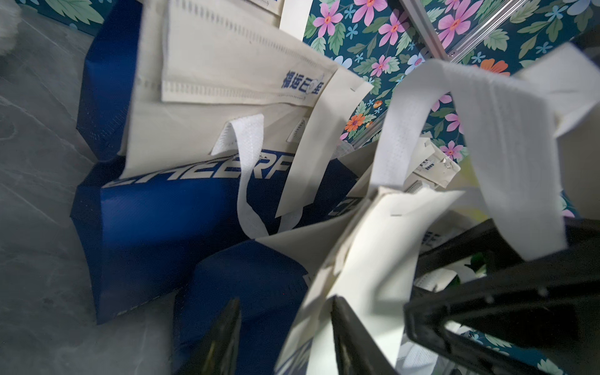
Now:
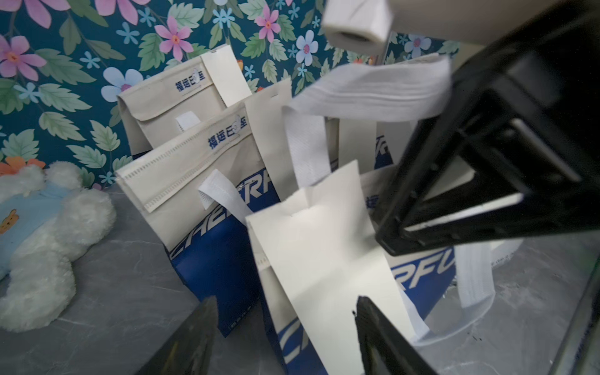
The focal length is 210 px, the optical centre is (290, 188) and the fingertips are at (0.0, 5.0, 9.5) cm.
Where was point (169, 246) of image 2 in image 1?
[130, 171]
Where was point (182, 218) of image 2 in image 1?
[179, 145]
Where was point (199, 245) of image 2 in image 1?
[155, 191]
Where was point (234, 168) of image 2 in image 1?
[268, 130]
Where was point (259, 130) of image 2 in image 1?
[319, 110]
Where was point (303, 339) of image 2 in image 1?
out of view
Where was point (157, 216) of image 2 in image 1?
[160, 115]
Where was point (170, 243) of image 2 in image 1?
[135, 168]
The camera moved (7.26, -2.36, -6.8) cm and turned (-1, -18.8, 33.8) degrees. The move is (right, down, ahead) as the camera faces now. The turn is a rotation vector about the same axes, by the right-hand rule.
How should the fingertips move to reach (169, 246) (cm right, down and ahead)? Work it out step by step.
Match in image 1: (130, 171)
Lens distortion: small
Corrected for the turn = (130, 171) rotated by (1, 18.8, -33.8) degrees = (230, 230)
Shift in x = 230 − 169 = 61 px
Pixels from centre = 230 − 290 = -60 px
Depth = (focal length × move right − pixels from centre × move ahead) / shift = (210 × 7.26 − (-60) × (-6.8)) / 61 = (1524.6 − 408) / 61 = 1116.6 / 61 = 18.3 cm
Right of the camera ≈ -10.5 cm
Down from the camera ≈ 4.6 cm
Offset = (right, down, depth) − fingertips = (-10.5, 4.6, 18.3) − (0.0, 5.0, 9.5) = (-10.5, -0.4, 8.8) cm
Between the fingers? no
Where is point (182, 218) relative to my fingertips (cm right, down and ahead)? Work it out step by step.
Match in image 1: (179, 145)
Lens distortion: small
Corrected for the turn = (179, 145) rotated by (1, 18.8, -33.8) degrees = (248, 189)
Shift in x = 248 − 182 = 66 px
Pixels from centre = 248 − 290 = -42 px
Depth = (focal length × move right − pixels from centre × move ahead) / shift = (210 × 7.26 − (-42) × (-6.8)) / 66 = (1524.6 − 285.6) / 66 = 1239 / 66 = 18.8 cm
Right of the camera ≈ -9.6 cm
Down from the camera ≈ 2.4 cm
Offset = (right, down, depth) − fingertips = (-9.6, 2.4, 18.8) − (0.0, 5.0, 9.5) = (-9.6, -2.6, 9.3) cm
Between the fingers? no
